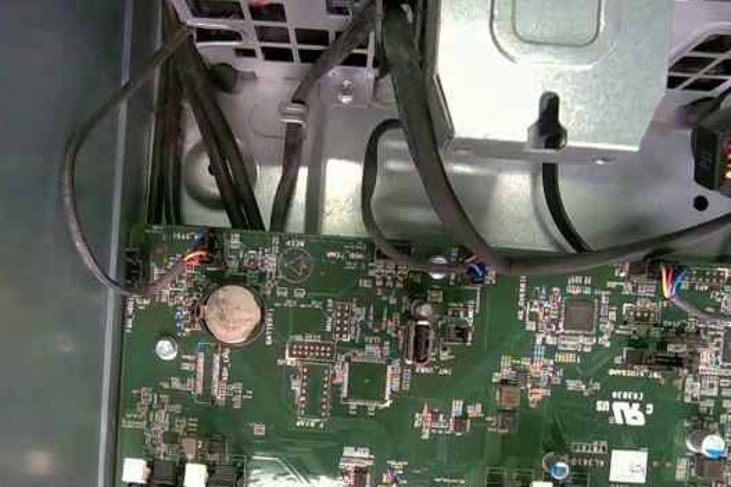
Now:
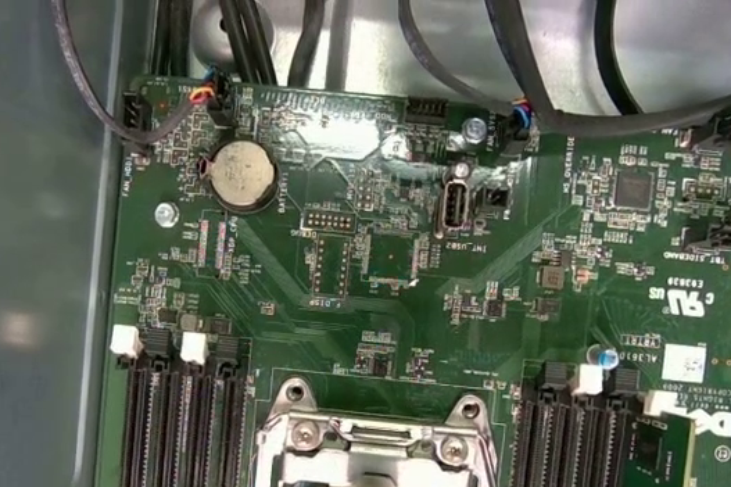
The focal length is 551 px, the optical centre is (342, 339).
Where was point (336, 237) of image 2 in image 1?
[318, 365]
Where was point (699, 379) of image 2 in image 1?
[642, 480]
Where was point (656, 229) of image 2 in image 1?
[601, 349]
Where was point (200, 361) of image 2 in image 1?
[201, 486]
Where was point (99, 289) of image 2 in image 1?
[109, 415]
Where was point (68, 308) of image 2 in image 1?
[83, 445]
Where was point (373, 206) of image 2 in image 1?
[350, 336]
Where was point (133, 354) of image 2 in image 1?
[142, 481]
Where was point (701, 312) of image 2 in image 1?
[642, 421]
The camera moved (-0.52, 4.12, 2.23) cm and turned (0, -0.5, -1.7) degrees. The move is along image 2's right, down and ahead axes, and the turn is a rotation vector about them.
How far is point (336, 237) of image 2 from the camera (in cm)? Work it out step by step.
Match in image 1: (318, 365)
Lens distortion: small
Without the rotation = (318, 365) rotated by (0, 0.5, 1.7) degrees = (322, 364)
Parallax in y = 364 - 237 = 127 px
Pixels from centre = 364 - 339 = 25 px
Depth = (focal length * move down - pixels from centre * move ahead) / parallax = (551 * 4.12 - 25 * 2.23) / 127 = (2270.12 - 55.75) / 127 = 2214.37 / 127 = 17.4 cm
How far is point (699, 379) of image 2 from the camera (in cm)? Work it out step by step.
Match in image 1: (642, 480)
Lens distortion: small
Without the rotation = (642, 480) rotated by (0, 0.5, 1.7) degrees = (644, 490)
Parallax in y = 490 - 379 = 111 px
Pixels from centre = 490 - 339 = 151 px
Depth = (focal length * move down - pixels from centre * move ahead) / parallax = (551 * 4.12 - 151 * 2.23) / 111 = (2270.12 - 336.73) / 111 = 1933.39 / 111 = 17.4 cm
